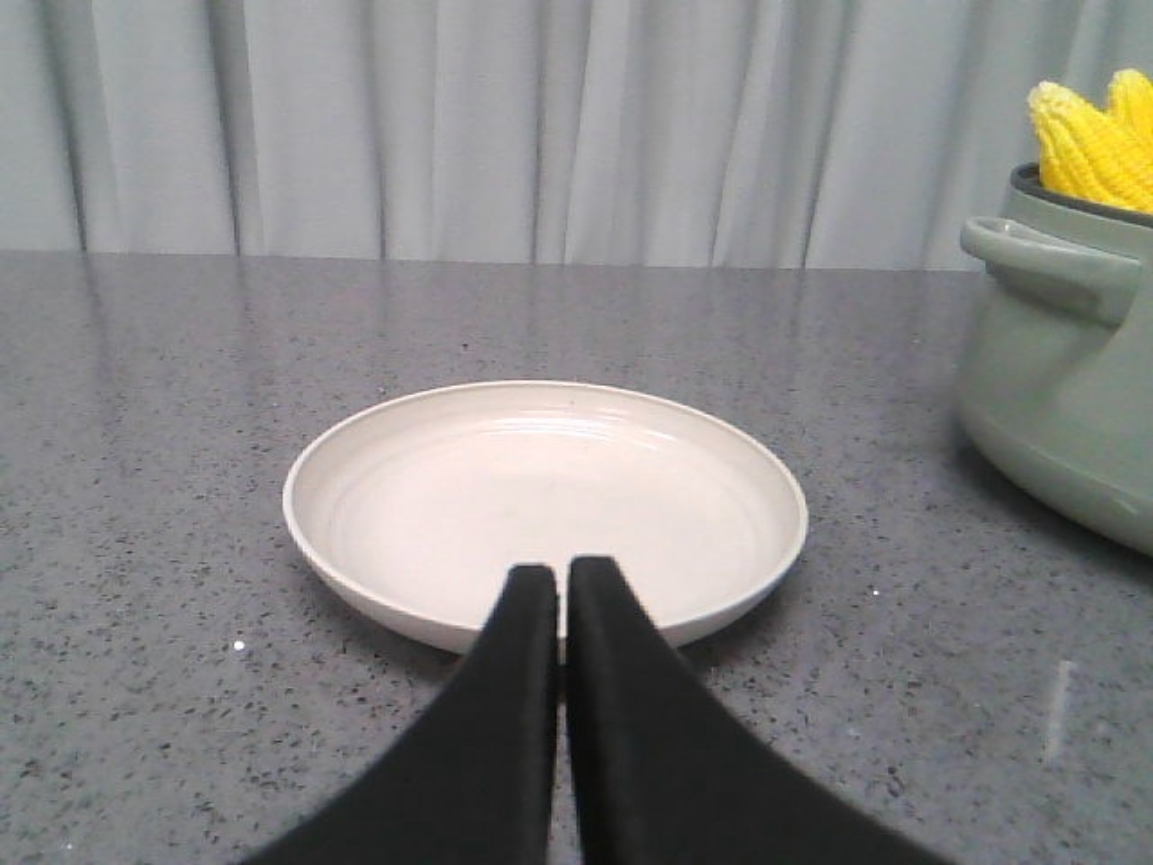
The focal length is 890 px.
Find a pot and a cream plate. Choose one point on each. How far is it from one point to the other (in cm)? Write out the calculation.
Pot: at (1054, 388), depth ≈ 35.8 cm
Cream plate: at (435, 491), depth ≈ 37.8 cm
Gap across the image ≈ 25.3 cm
Depth gap = 37.8 - 35.8 = 2.0 cm
Distance = √(gap across the image² + depth gap²) = √(25.3² + 2.0²) = 25.4 cm
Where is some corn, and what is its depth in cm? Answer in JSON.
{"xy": [1094, 157], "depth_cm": 37.4}
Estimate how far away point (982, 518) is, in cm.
39.3
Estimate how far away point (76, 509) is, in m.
0.374
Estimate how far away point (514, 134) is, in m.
0.745
